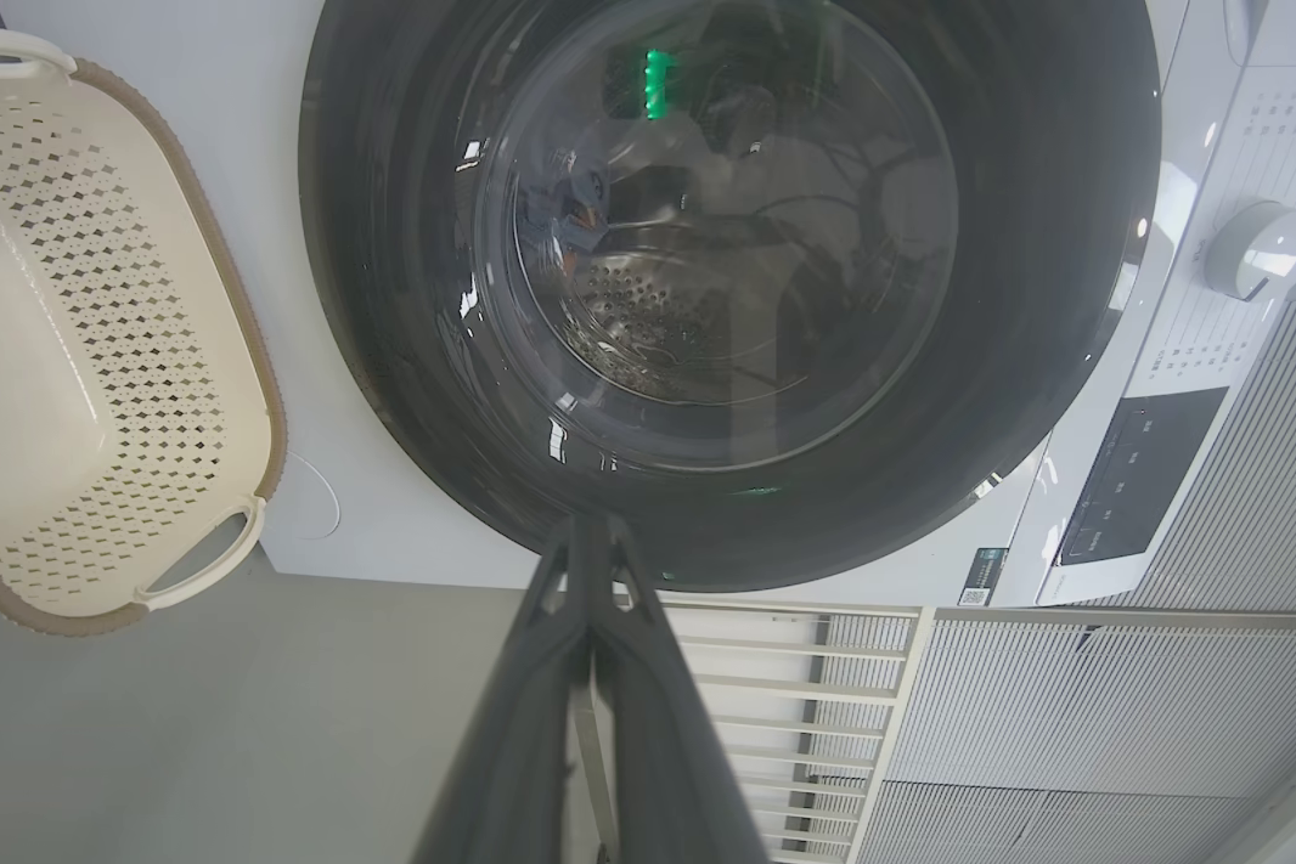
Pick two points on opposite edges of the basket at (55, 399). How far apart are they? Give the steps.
Actual size ≈ 28.9 cm
Endpoints: (55, 48), (55, 632)
Size in the image = 632 - 48 = 584 px
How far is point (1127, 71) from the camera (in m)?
0.242
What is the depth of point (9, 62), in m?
0.281
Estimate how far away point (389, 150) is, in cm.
32.6
